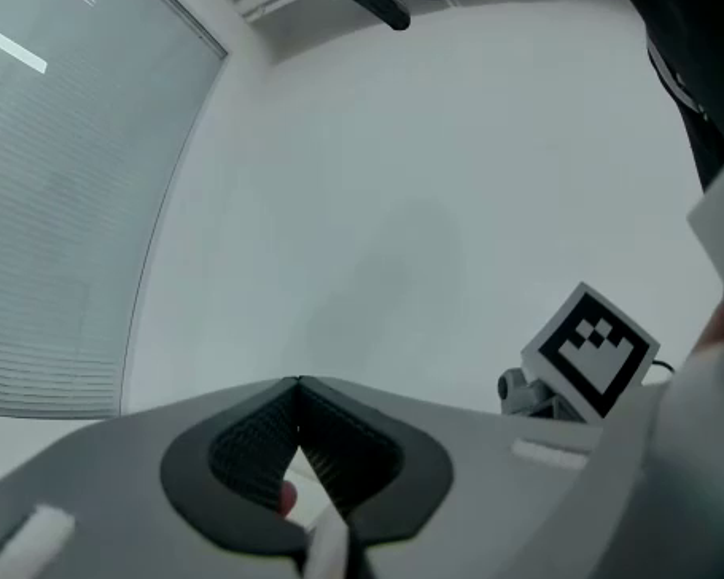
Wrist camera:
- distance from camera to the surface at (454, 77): 67.5 centimetres
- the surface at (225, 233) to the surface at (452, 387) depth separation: 28.3 centimetres
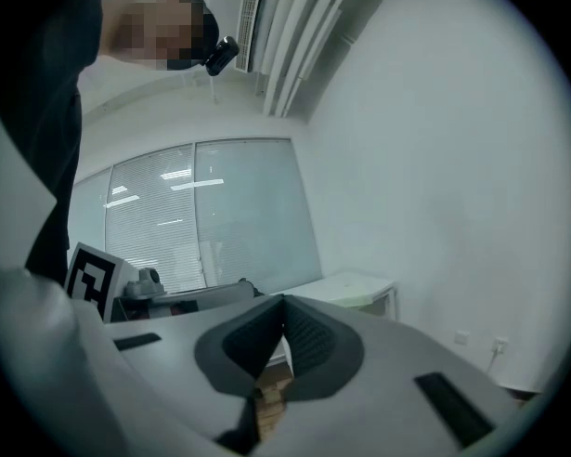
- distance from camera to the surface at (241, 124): 130.4 centimetres
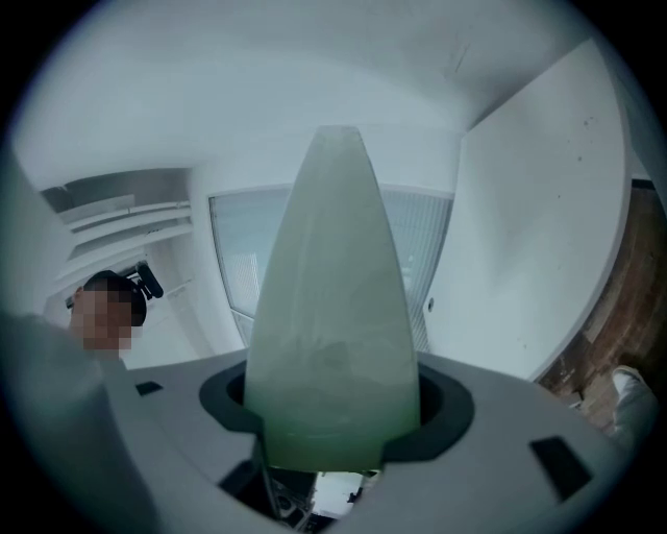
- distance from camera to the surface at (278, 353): 7.1 centimetres
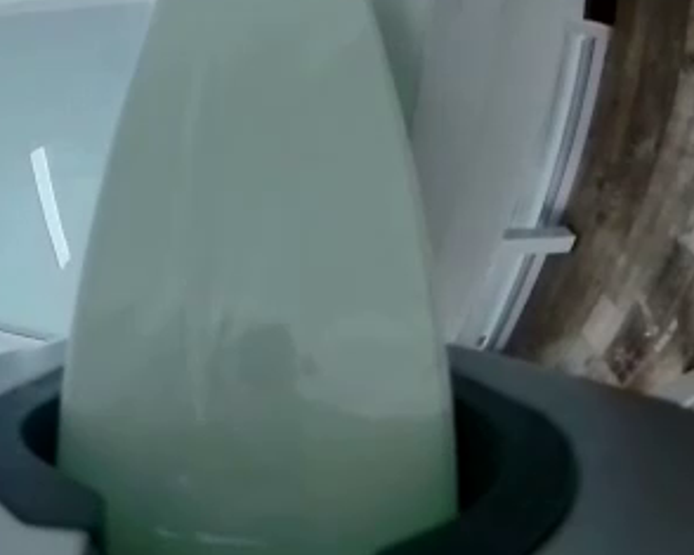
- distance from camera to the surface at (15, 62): 47.9 centimetres
